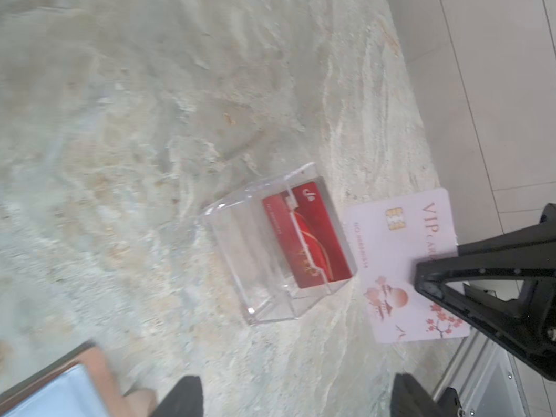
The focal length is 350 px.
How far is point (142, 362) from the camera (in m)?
0.248
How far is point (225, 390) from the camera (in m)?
0.288
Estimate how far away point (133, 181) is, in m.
0.259
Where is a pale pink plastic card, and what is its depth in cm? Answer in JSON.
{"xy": [394, 256], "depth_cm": 20.3}
